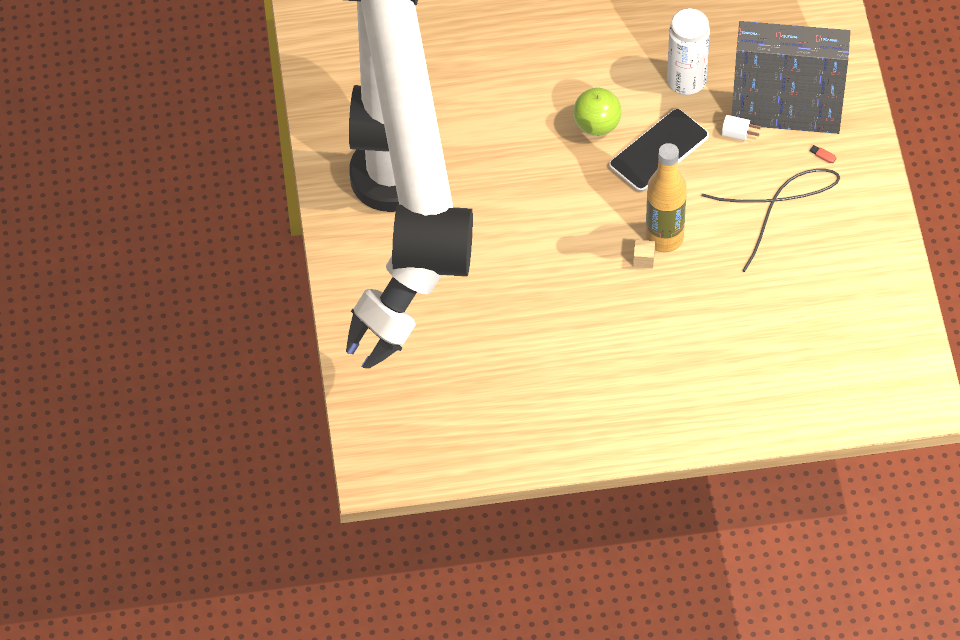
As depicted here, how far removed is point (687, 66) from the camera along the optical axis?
5.464m

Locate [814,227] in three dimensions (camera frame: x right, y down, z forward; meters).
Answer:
(0.522, -0.144, 5.395)

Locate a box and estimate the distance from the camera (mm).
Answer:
(790,76), 5375 mm

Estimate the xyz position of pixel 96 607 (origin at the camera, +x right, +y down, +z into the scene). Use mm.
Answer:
(-668, 501, 6017)

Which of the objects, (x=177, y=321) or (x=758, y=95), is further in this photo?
(x=177, y=321)

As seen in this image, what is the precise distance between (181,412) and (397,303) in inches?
49.64

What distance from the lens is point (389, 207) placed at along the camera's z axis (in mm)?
5410

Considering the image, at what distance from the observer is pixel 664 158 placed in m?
5.189

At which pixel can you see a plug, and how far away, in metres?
(738, 128), 5.461 metres

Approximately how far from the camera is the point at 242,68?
6.631 meters

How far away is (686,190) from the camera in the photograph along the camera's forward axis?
17.312ft

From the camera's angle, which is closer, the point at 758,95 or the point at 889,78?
the point at 758,95

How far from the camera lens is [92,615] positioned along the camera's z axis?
6008mm

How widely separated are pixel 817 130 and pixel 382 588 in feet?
3.855

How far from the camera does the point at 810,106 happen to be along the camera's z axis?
5.435 m

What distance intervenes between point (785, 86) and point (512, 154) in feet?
1.461

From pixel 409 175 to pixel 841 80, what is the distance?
2.526ft

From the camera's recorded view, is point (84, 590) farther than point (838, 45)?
Yes

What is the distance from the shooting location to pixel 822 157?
5458 mm
